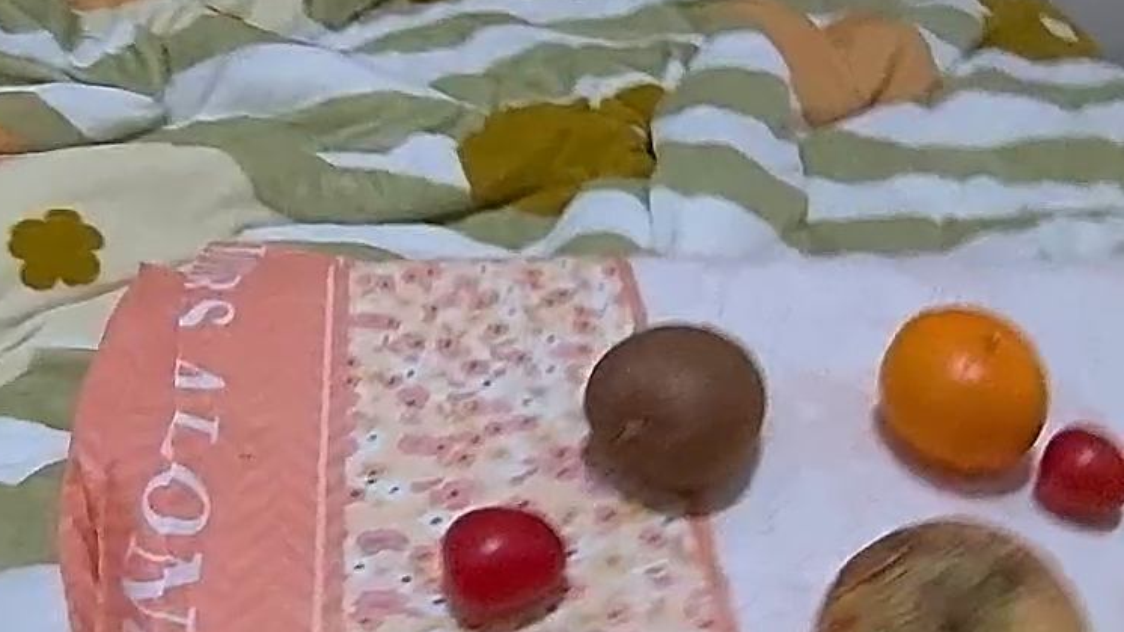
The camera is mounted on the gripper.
[request] In a pixel editor, which arrow, right or left, would you hold to drag a marker placed on the kiwi @ 677,394 over to the red tomato @ 500,558?
[reply] left
[request] Reading this photo left to right like a line of text, which comes first, the kiwi @ 677,394 or the red tomato @ 500,558?
[reply] the red tomato
